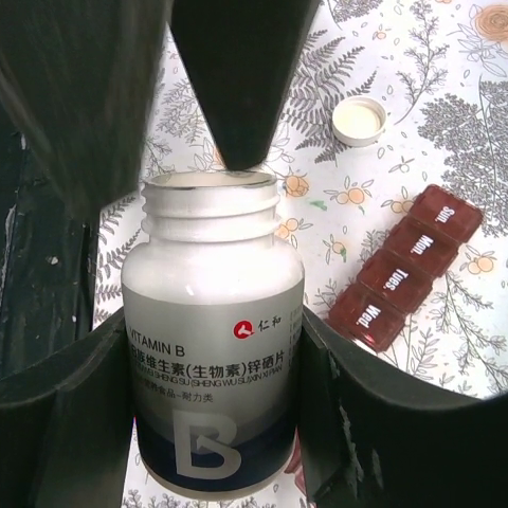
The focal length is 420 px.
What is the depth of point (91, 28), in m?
0.062
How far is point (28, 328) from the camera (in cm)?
30.7
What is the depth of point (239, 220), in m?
0.096
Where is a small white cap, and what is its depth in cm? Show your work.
Position in the image: (359, 116)
Edges: (332, 121), (386, 121)
Apparent span = 386 - 332 = 54 px
True span ≈ 4.0 cm
Distance = focal length * true span / apparent span = 420 * 4.0 / 54 = 31.1 cm
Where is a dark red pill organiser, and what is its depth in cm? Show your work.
Position in the image: (392, 286)
Edges: (379, 249), (431, 288)
Apparent span = sqrt((431 - 379)^2 + (288 - 249)^2) = 65 px
True span ≈ 3.8 cm
Distance = focal length * true span / apparent span = 420 * 3.8 / 65 = 24.6 cm
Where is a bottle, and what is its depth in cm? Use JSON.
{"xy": [213, 288], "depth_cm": 9.4}
